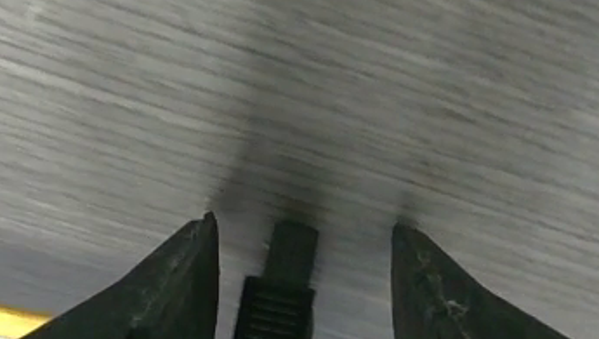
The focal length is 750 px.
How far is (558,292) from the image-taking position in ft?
0.51

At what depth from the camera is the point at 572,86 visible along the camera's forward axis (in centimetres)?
11.8

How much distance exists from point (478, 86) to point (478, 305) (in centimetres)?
3.9

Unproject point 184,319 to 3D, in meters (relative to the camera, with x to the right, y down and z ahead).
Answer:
(-0.016, 0.021, 0.106)

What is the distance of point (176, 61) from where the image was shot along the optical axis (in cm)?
12.6

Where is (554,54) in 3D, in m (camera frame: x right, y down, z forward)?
(0.039, -0.018, 0.114)

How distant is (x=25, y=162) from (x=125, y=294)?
59mm

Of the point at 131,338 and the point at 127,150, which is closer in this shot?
the point at 131,338

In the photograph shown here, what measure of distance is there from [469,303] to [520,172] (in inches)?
1.67

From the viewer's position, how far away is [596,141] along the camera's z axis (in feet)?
0.41

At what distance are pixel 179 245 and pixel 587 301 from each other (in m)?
0.09

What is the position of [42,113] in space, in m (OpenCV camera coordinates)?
(-0.047, -0.010, 0.139)

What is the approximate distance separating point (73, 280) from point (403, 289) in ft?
0.29

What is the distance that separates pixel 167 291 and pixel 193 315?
0.01 metres

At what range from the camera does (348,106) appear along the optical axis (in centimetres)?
12.8

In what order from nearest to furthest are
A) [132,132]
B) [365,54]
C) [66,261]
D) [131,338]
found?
[131,338], [365,54], [132,132], [66,261]

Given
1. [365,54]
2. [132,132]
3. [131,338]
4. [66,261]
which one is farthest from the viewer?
[66,261]

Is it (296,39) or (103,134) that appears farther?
(103,134)

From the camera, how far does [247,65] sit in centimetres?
12.4

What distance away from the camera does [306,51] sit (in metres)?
0.12

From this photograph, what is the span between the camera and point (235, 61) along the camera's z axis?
4.88 inches

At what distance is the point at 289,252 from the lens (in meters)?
0.15
